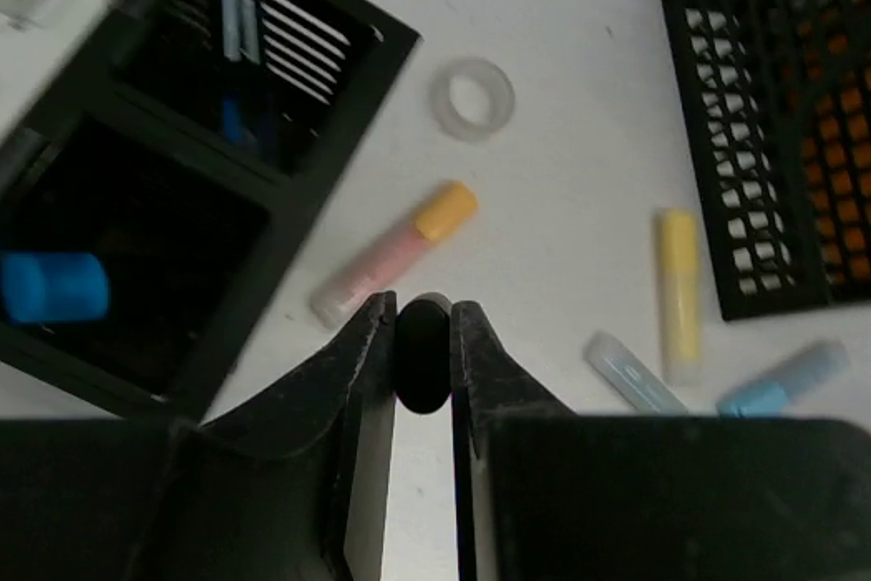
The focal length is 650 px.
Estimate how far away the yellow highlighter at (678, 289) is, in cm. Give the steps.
True size ≈ 11.7 cm
Endpoints: (676, 209), (682, 383)
Apparent size = sqrt((682 - 676)^2 + (383 - 209)^2) = 174 px
Distance from the camera = focal length * true size / apparent size = 650 * 11.7 / 174 = 43.7 cm
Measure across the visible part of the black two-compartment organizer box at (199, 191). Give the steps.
True size ≈ 10.5 cm
Endpoints: (40, 98), (298, 249)
Apparent size = sqrt((298 - 40)^2 + (249 - 98)^2) = 299 px
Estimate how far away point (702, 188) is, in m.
0.467
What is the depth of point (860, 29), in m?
0.346
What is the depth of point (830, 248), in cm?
45.5
